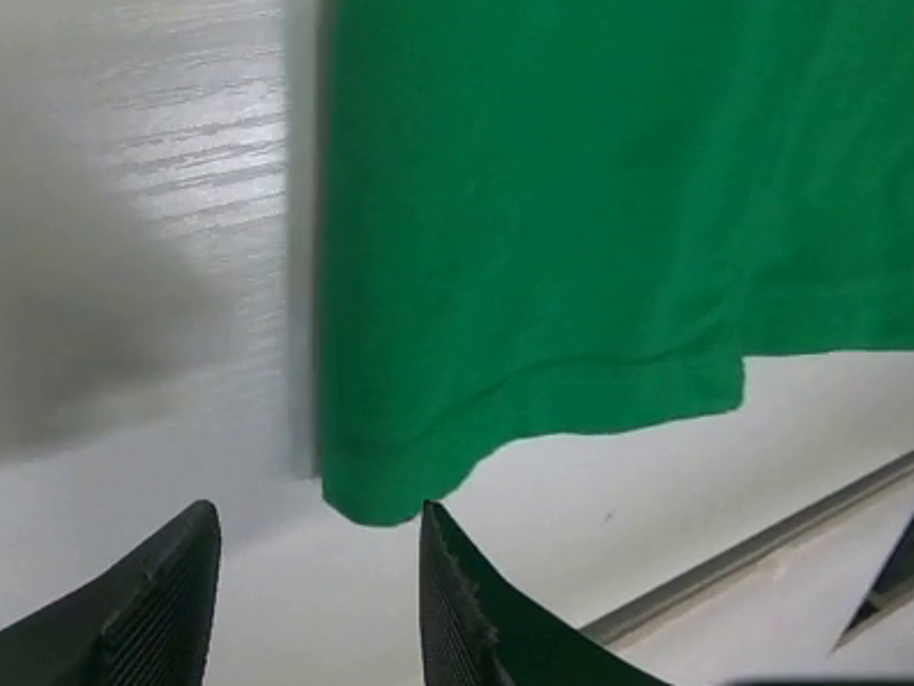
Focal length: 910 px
Locate a green t-shirt with one point.

<627, 132>

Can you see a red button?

nope

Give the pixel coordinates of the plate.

not in view

